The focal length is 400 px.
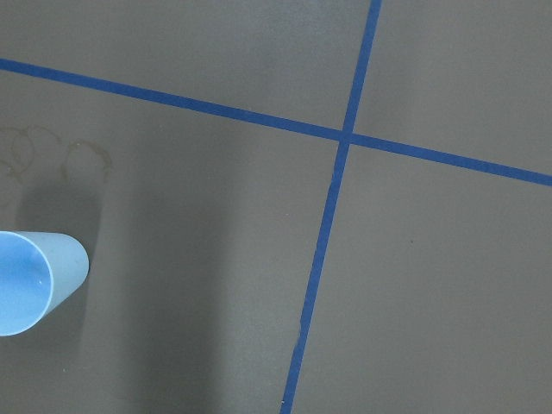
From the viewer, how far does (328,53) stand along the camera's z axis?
14.60 inches

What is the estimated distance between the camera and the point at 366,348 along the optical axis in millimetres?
384

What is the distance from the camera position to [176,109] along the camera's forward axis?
0.370 metres

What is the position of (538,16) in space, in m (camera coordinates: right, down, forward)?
(0.248, -0.179, 0.374)

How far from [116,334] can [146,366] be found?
0.136ft

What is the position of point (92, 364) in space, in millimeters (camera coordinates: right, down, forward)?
(-175, 152, 379)

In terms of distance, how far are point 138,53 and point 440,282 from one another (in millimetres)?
357

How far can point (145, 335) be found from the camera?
37.9 cm

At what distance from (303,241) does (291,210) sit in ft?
0.103

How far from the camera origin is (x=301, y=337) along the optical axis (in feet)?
1.254

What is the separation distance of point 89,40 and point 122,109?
0.070 m

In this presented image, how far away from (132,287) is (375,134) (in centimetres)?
27.2

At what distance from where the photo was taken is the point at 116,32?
36.6 centimetres

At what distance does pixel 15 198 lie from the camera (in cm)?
37.1

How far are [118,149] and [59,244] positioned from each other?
100 mm

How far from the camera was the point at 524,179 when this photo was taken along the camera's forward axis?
14.96 inches

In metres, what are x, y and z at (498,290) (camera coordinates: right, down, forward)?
(0.215, 0.082, 0.384)

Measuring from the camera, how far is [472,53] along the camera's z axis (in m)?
0.374
